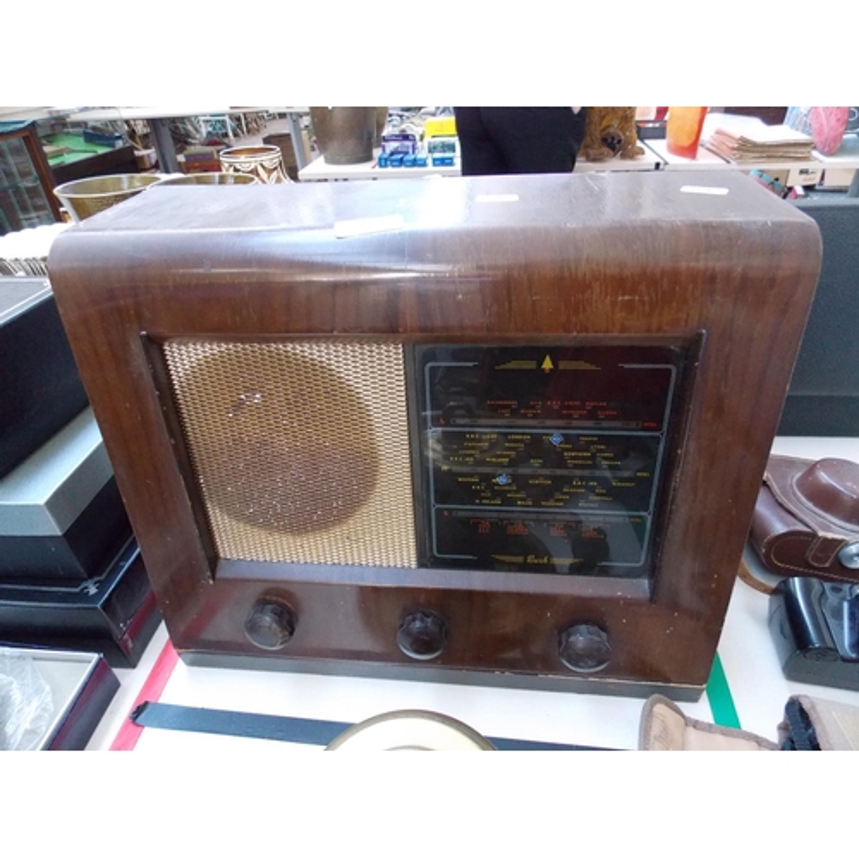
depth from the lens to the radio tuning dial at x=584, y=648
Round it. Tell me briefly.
Around 61 centimetres.
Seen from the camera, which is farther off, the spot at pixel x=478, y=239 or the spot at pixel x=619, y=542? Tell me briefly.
The spot at pixel x=619, y=542, I'd say.
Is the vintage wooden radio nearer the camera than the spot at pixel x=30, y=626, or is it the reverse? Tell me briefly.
Looks like the vintage wooden radio.
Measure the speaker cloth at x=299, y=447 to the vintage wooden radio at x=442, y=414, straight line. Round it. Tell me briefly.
~10 centimetres
